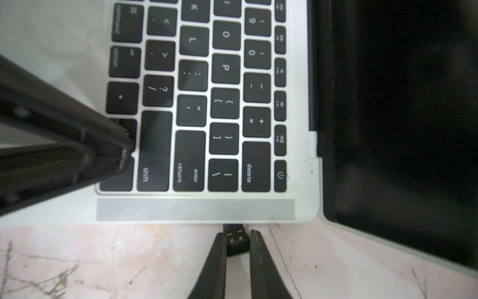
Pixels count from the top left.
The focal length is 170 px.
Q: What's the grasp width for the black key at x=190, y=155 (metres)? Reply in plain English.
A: The breadth of the black key at x=190, y=155 is about 0.016 metres.
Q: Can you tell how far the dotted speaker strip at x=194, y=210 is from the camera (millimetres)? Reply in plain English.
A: From the viewpoint of this photo, the dotted speaker strip at x=194, y=210 is 89 millimetres away.
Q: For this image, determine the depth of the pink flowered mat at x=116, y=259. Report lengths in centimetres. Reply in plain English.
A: The pink flowered mat at x=116, y=259 appears at a camera distance of 9.2 centimetres.
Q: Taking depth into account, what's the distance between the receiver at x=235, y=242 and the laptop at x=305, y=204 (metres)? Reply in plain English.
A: The segment joining the receiver at x=235, y=242 and the laptop at x=305, y=204 has a length of 0.044 metres.
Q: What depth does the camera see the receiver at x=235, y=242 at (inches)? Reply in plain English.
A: Seen from the camera, the receiver at x=235, y=242 lies at a depth of 3.7 inches.
